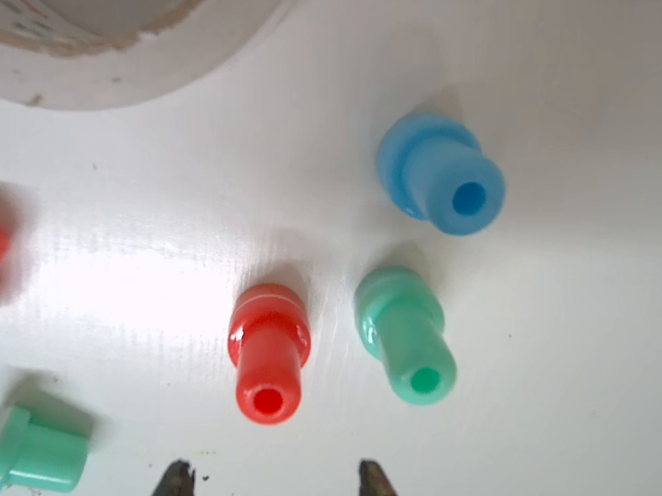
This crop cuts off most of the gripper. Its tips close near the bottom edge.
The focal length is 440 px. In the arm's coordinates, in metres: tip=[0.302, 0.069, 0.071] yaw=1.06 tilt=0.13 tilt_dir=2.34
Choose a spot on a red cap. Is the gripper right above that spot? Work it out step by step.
Red cap: pixel (270, 340)
Going straight down, the gripper lands at: (273, 411)
Error right in the image ≈ -0.002 m
Error up in the image ≈ 0.013 m
Image right, in the arm's axes = (cos(yaw), sin(yaw)) = (cos(1.06), sin(1.06)) = (0.489, 0.872)
Image up, in the arm's axes = (-sin(yaw), cos(yaw)) = (-0.872, 0.489)
Move = error right × image right + error up × image up = -0.002 × (0.489, 0.872) + 0.013 × (-0.872, 0.489) = (-0.012, 0.005) m
Goal = tip + move = (0.302, 0.069) + (-0.012, 0.005) = (0.290, 0.074) m
Length of the move = √((-0.012)² + 0.005²) = 0.013 m
Lined up (within 0.02 m)? 0.013 < 0.02, so yes
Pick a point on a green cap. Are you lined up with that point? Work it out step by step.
Green cap: pixel (398, 307)
Going straight down, the gripper lands at: (273, 411)
Error right in the image ≈ 0.037 m
Error up in the image ≈ 0.018 m
Image right, in the arm's axes = (cos(yaw), sin(yaw)) = (cos(1.06), sin(1.06)) = (0.489, 0.872)
Image up, in the arm's axes = (-sin(yaw), cos(yaw)) = (-0.872, 0.489)
Move = error right × image right + error up × image up = 0.037 × (0.489, 0.872) + 0.018 × (-0.872, 0.489) = (0.002, 0.041) m
Goal = tip + move = (0.302, 0.069) + (0.002, 0.041) = (0.304, 0.110) m
Length of the move = √(0.002² + 0.041²) = 0.041 m
Lined up (within 0.02 m)? 0.041 ≥ 0.02, so no
